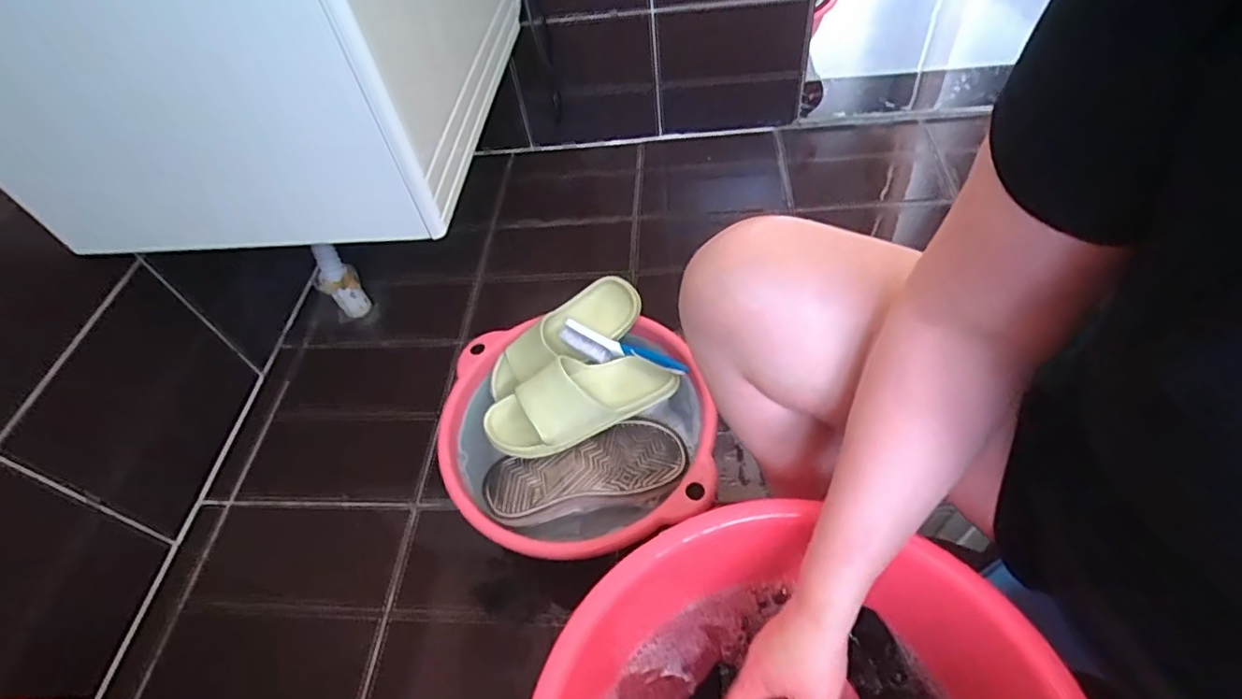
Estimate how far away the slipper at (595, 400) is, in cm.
73.4
